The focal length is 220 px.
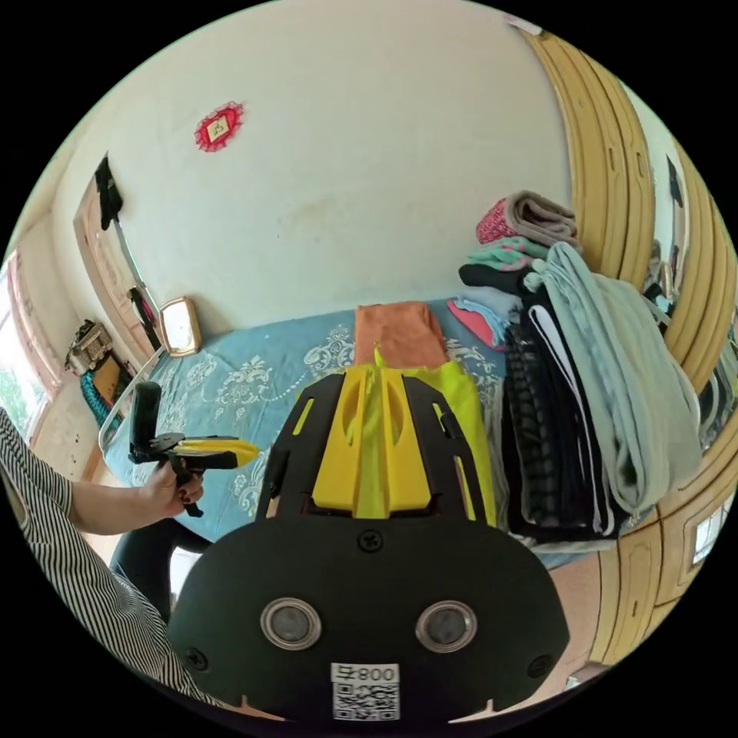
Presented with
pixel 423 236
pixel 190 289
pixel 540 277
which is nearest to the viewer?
pixel 540 277

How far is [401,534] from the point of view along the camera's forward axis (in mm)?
46

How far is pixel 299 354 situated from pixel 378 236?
68.9 cm

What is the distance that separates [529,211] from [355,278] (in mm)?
866

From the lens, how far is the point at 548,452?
0.281 meters

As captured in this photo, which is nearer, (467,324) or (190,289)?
(467,324)

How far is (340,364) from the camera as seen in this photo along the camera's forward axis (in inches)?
32.79

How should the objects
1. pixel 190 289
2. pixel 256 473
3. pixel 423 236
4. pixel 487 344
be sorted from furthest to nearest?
1. pixel 190 289
2. pixel 423 236
3. pixel 487 344
4. pixel 256 473

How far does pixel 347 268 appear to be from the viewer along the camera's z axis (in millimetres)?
1049

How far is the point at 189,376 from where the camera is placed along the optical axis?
3.476ft

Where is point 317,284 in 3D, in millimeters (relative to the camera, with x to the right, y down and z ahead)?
(-308, -507, 1114)

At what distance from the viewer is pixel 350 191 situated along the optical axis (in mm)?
778

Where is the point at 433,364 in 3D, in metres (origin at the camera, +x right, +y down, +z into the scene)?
(0.212, -0.038, 0.726)

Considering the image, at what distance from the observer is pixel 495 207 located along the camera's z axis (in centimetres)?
57.2

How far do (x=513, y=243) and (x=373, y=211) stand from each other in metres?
0.650

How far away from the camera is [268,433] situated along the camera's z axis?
26.75 inches

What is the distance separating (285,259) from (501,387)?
1.175m

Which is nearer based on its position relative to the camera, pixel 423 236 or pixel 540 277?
pixel 540 277

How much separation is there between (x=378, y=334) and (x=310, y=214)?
70.6 centimetres

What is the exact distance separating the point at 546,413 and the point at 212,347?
1699 mm

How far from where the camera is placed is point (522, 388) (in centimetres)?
40.1

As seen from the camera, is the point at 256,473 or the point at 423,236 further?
the point at 423,236

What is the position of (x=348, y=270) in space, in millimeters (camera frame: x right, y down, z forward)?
(-126, -550, 1057)
